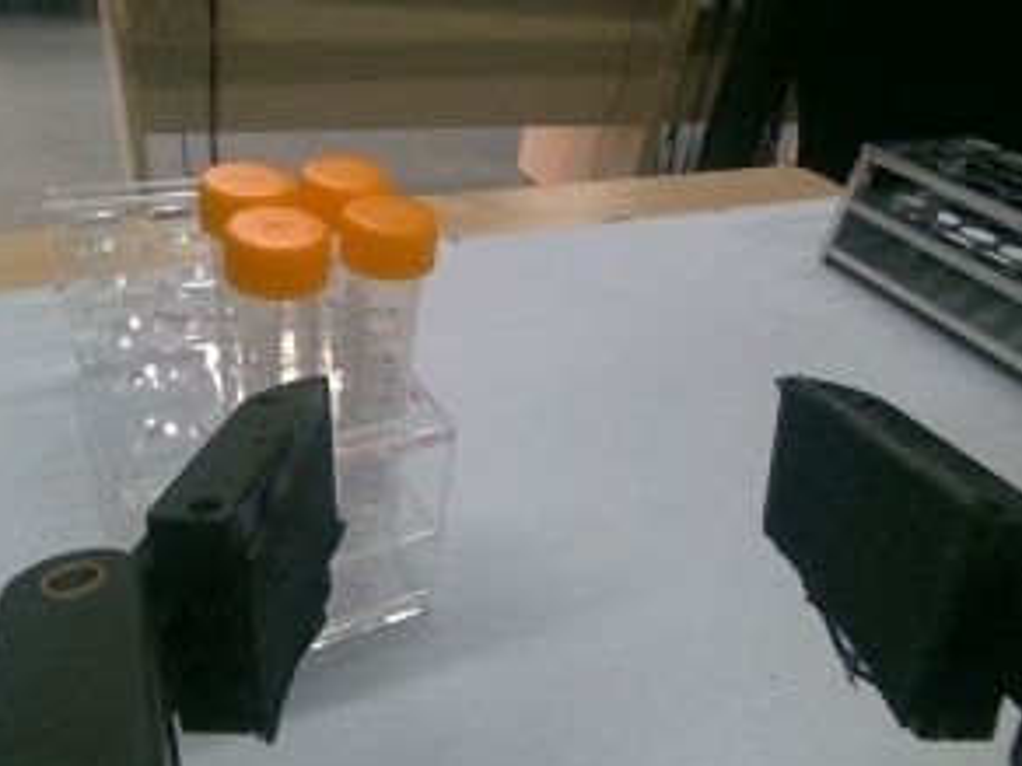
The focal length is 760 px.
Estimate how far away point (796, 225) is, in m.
0.51
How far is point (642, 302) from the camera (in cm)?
39.9
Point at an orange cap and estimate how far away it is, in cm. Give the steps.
Location: (278, 239)
Endpoints: (225, 253), (330, 253)
Size in pixels = 330 - 225 = 105 px
Real size: about 2.0 cm
Distance from the camera = focal length * real size / size in pixels = 760 * 2.0 / 105 = 14.5 cm
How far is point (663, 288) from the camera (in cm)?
41.4
